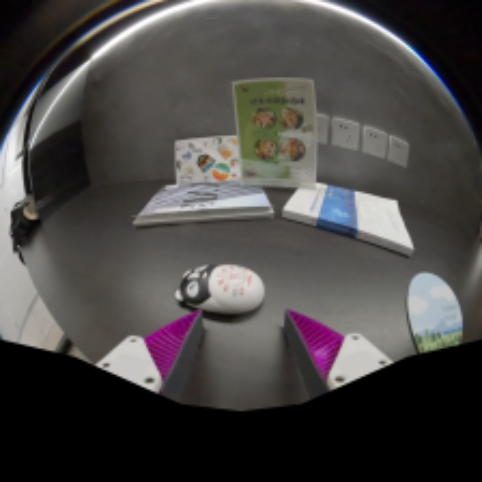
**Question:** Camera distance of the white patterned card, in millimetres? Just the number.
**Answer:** 542

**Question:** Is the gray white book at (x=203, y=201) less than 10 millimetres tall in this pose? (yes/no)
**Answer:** no

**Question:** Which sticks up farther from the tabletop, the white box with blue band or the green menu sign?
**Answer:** green menu sign

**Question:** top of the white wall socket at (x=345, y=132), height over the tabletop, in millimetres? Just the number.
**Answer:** 234

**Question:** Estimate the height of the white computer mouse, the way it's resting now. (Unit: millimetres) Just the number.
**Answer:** 35

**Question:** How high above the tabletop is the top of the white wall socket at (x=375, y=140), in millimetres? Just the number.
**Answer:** 235

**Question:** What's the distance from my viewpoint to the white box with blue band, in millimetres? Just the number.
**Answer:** 375

